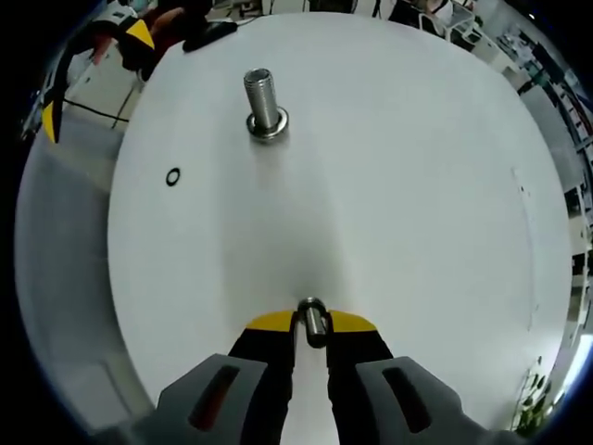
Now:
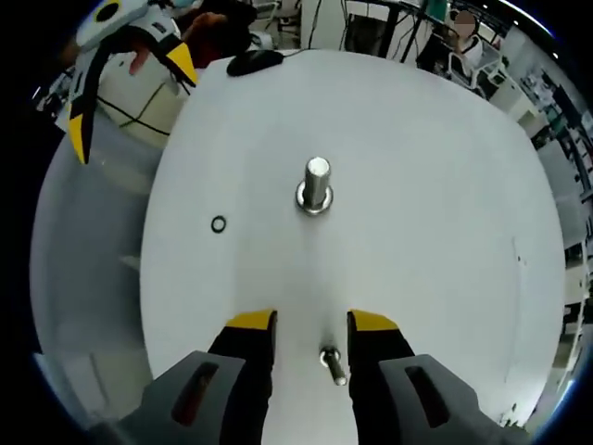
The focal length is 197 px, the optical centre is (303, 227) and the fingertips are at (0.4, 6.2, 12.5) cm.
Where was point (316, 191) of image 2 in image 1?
[264, 106]
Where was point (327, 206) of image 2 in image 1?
[283, 128]
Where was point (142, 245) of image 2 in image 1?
[108, 225]
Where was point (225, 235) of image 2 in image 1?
[180, 185]
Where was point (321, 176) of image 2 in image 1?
[260, 82]
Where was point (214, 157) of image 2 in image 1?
[170, 119]
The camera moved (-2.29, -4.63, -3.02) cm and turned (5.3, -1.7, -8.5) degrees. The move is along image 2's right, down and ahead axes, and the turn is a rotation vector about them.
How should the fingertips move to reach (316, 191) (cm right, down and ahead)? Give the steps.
Same point in image 1: (264, 106)
Lens distortion: too large to triangulate
Depth: about 15.4 cm
Right of the camera = (x - centre x) * depth / focal length = (316 - 303) * 15.4 / 197 = 1.0 cm
Down from the camera = (y - centre y) * depth / focal length = (191 - 227) * 15.4 / 197 = -2.8 cm
Offset = (right, down, depth) - fingertips = (1.0, -2.8, 15.4) - (0.4, 6.2, 12.5) = (0.6, -9.0, 2.9) cm
Between the fingers? no
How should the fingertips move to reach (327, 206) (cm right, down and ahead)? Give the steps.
Same point in image 1: (283, 128)
Lens distortion: too large to triangulate
Depth: about 18.0 cm
Right of the camera = (x - centre x) * depth / focal length = (327 - 303) * 18.0 / 197 = 2.2 cm
Down from the camera = (y - centre y) * depth / focal length = (206 - 227) * 18.0 / 197 = -1.9 cm
Offset = (right, down, depth) - fingertips = (2.2, -1.9, 18.0) - (0.4, 6.2, 12.5) = (1.8, -8.1, 5.5) cm
Between the fingers? no
